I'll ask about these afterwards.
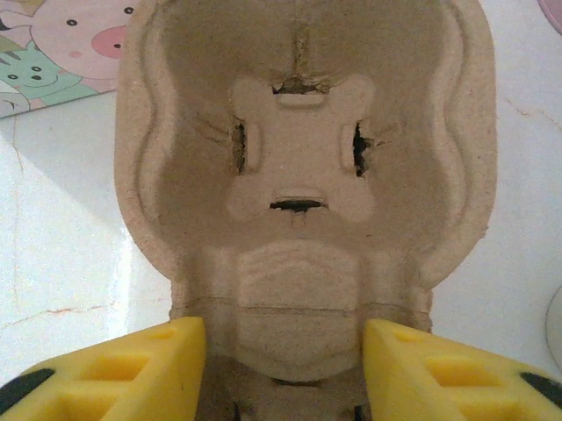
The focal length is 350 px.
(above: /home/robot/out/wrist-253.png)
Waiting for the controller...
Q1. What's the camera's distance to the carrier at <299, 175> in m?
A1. 0.117 m

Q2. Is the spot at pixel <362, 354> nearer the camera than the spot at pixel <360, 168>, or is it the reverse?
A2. the spot at pixel <362, 354>

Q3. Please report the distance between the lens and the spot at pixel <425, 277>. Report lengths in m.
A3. 0.085 m

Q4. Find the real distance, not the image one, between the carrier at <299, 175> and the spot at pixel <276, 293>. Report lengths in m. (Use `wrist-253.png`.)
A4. 0.045 m

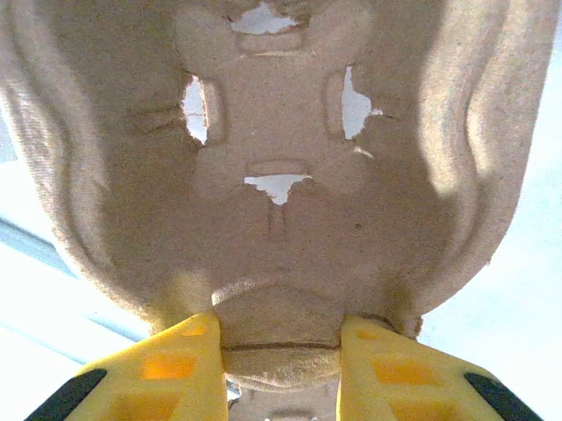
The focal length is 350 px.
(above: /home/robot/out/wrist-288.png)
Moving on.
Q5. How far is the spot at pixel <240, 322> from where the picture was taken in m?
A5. 0.085 m

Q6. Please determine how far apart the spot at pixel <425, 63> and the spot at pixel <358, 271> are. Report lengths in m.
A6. 0.050 m

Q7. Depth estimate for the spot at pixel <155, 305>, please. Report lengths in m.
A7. 0.087 m

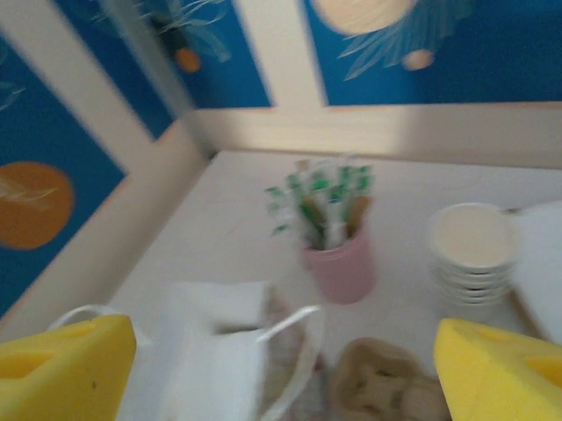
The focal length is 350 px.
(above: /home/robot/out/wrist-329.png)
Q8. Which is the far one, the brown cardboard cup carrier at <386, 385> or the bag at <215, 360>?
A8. the brown cardboard cup carrier

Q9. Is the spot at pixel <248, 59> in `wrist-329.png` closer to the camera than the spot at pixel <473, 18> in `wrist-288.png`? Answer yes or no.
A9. no

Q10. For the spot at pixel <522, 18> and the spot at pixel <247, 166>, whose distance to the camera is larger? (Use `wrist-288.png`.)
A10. the spot at pixel <247, 166>

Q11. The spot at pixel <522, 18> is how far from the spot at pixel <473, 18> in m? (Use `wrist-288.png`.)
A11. 0.008 m

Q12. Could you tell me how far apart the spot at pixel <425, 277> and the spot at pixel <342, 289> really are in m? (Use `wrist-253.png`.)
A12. 0.021 m

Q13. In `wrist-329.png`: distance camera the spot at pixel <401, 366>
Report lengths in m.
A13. 0.427 m

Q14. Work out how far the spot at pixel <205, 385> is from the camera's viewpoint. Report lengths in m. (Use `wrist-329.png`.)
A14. 0.279 m

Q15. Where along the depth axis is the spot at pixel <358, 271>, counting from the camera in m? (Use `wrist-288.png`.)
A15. 0.087 m

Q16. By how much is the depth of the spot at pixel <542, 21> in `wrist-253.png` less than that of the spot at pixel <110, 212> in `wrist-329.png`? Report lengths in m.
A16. 0.607 m

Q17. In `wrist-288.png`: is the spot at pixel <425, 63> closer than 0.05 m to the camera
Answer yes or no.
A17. no

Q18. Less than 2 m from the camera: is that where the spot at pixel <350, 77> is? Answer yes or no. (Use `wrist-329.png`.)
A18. yes

